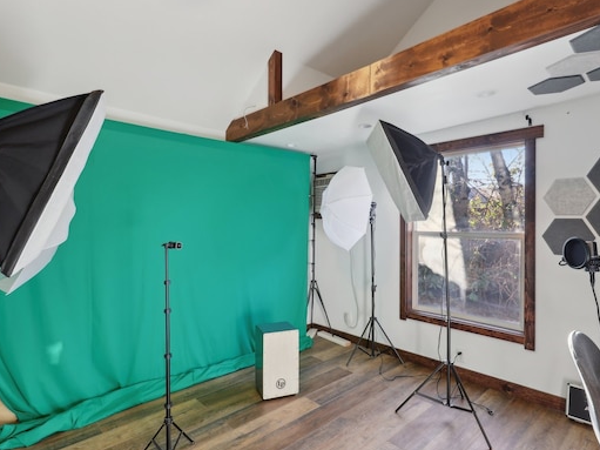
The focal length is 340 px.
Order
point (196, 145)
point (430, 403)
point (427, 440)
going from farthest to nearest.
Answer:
point (196, 145) > point (430, 403) > point (427, 440)

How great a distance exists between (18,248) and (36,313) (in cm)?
134

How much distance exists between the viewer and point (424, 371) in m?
3.27

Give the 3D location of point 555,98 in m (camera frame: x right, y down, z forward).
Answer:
(1.87, -0.93, 2.45)

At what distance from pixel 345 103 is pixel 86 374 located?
2878 mm

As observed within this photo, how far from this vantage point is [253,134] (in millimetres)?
3310

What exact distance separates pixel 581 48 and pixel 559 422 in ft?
8.14

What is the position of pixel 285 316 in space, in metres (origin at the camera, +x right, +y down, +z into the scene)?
(-0.17, 1.08, 3.93)

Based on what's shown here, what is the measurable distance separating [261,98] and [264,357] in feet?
7.97

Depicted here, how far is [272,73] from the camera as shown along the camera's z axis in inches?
121

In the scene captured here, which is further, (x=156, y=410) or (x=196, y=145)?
(x=196, y=145)

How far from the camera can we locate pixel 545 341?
2.64 metres

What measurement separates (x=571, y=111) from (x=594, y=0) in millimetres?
1371

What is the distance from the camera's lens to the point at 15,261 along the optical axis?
56.0 inches

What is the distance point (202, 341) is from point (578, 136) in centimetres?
359

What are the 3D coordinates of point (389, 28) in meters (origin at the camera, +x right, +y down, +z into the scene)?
(0.86, -1.90, 3.26)

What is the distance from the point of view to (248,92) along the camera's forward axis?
334 cm

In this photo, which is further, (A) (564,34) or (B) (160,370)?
(B) (160,370)

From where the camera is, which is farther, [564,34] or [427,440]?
[427,440]

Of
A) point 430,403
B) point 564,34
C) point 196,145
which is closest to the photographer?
point 564,34

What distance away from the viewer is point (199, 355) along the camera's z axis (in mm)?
3222

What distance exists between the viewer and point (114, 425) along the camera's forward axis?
244cm

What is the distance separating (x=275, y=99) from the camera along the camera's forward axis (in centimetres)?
304
